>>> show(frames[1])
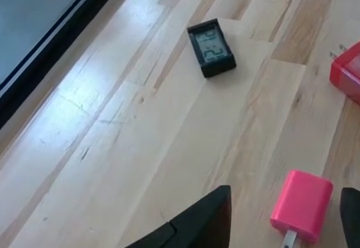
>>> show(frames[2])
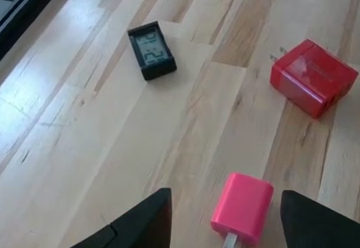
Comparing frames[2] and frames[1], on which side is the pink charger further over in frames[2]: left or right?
left
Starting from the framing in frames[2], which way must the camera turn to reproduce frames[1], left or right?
left
